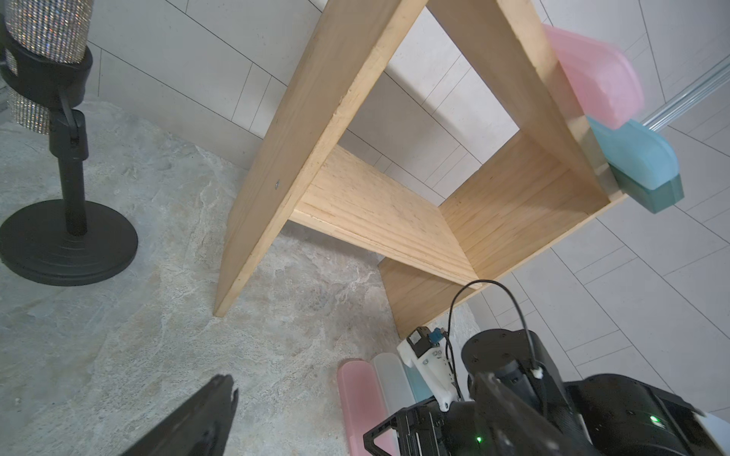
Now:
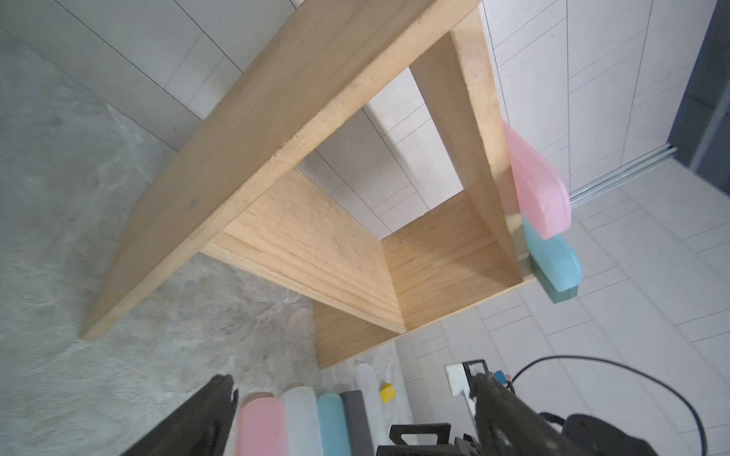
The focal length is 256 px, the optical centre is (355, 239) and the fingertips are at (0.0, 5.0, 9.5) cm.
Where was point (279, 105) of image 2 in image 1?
[329, 79]
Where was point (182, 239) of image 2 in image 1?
[275, 210]
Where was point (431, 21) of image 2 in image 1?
out of view
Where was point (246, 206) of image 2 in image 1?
[319, 166]
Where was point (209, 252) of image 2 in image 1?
[295, 218]
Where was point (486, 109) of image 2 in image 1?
[517, 8]
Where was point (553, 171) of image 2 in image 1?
[611, 48]
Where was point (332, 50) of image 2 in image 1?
[364, 14]
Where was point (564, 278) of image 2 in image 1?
[655, 171]
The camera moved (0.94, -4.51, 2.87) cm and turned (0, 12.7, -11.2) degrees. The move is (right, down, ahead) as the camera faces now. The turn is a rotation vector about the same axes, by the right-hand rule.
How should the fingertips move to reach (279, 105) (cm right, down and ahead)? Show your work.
Match in image 1: (329, 79)
Lens distortion: small, but non-square pixels can throw off triangulation
Estimated depth ≈ 18.6 cm
Right of the camera ≈ -5.5 cm
Down from the camera ≈ -9.2 cm
From the fingertips = (right, down, depth) − fingertips = (-5.5, -9.2, 18.6) − (0.0, 5.0, 9.5) = (-5.5, -14.2, 9.1) cm
Between the fingers? no
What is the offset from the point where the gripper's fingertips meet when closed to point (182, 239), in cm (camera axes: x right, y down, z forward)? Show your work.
Match in image 1: (275, 210)
Lens distortion: small
With the camera's turn undone = (275, 210) rotated by (0, -12.7, 11.2) degrees = (216, 185)
Disparity in y = 185 − 239 = -54 px
Pixels from centre = 185 − 239 = -54 px
Depth = (focal length × move down − pixels from centre × move ahead) / disparity = (256 × (-4.51) − (-54) × 2.87) / (-54) = (-1154.56 − (-154.98)) / (-54) = -999.58 / (-54) = 18.5 cm
Right of the camera = (x − centre x) × depth / focal length = (182 − 355) × 18.5 / 256 = -12.5 cm
Down from the camera = (y − centre y) × depth / focal length = (239 − 239) × 18.5 / 256 = 0.0 cm
From the fingertips = (right, down, depth) − fingertips = (-12.5, 0.0, 18.5) − (0.0, 5.0, 9.5) = (-12.5, -5.0, 9.0) cm
Between the fingers? no
